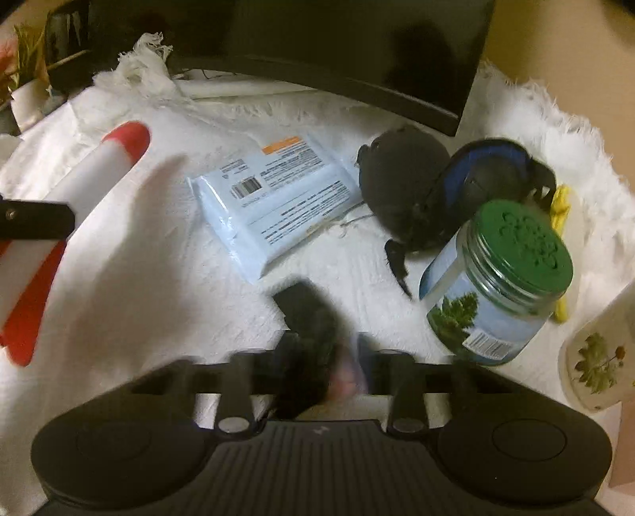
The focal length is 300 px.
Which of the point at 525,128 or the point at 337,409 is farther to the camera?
the point at 525,128

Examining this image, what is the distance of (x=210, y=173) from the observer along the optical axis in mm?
211

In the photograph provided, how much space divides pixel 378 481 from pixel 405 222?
0.586 ft

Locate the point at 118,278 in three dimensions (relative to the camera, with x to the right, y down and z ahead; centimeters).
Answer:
(-15.3, 0.5, 18.3)

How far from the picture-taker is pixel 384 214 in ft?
0.67

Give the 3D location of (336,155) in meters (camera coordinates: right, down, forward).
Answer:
(0.012, -0.113, 0.272)

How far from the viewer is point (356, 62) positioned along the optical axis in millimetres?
194

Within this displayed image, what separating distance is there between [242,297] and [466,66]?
226 millimetres

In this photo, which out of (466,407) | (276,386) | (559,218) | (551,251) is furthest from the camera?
(559,218)

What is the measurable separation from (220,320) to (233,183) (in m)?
0.10

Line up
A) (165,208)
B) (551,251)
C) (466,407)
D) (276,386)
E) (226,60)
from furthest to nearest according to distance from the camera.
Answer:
1. (226,60)
2. (165,208)
3. (551,251)
4. (276,386)
5. (466,407)

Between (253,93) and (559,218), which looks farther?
(253,93)

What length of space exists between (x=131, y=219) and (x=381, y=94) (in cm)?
22.2

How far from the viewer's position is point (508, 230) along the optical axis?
0.13m

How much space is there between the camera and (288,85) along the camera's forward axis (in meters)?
0.27

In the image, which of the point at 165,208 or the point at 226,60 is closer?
the point at 165,208

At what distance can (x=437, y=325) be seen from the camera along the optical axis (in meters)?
0.16

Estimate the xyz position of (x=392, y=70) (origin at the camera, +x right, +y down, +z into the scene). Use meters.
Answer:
(0.052, -0.153, 0.183)

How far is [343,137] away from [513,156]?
170 mm

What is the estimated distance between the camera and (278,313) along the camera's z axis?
186 millimetres

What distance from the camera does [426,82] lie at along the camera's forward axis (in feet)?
0.57

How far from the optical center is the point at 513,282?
0.396ft

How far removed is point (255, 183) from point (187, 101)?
21.7 cm
